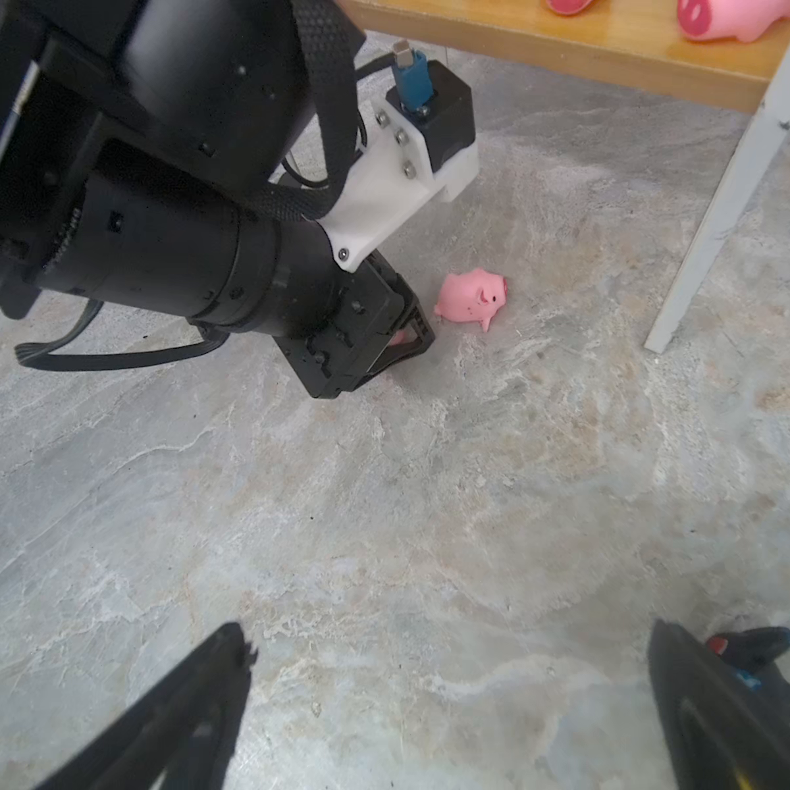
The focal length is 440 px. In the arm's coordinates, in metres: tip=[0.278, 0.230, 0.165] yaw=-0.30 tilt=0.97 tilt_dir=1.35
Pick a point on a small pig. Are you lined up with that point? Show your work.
Small pig: pixel (472, 294)
Spot straight below the gripper: (494, 654)
Offset right in the image ~ -0.005 m
Offset up in the image ~ 0.193 m
Image right, in the arm's axes = (cos(yaw), sin(yaw)) = (cos(-0.30), sin(-0.30)) = (0.955, -0.296)
Image up, in the arm's axes = (-sin(yaw), cos(yaw)) = (0.296, 0.955)
Move = offset right * image right + offset up * image up = -0.005 * (0.955, -0.296) + 0.193 * (0.296, 0.955) = (0.052, 0.186) m
Goal = tip + move = (0.278, 0.230) + (0.052, 0.186) = (0.330, 0.416) m
Distance to move = sqrt(0.052**2 + 0.186**2) = 0.193 m
Lined up (within 0.02 m)? 0.193 >= 0.02, so no
